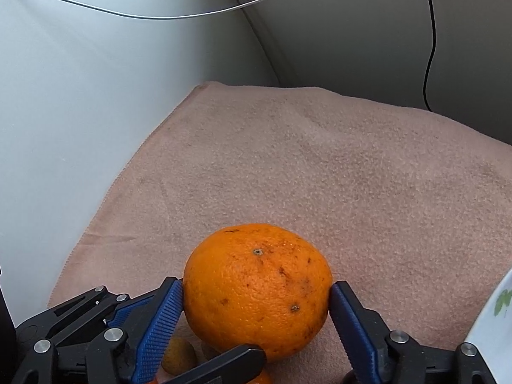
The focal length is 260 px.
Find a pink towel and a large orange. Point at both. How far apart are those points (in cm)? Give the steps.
Pink towel: pixel (420, 209), depth ≈ 13.3 cm
Large orange: pixel (257, 284), depth ≈ 10.0 cm
Offset in the image plane ≈ 10.3 cm
Depth offset = 13.3 - 10.0 = 3.3 cm
Straight-line distance = sqrt(offset in the image plane^2 + depth offset^2) = sqrt(10.3^2 + 3.3^2) = 10.8 cm
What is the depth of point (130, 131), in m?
0.272
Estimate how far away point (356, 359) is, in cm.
7.6
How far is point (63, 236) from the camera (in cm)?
24.5
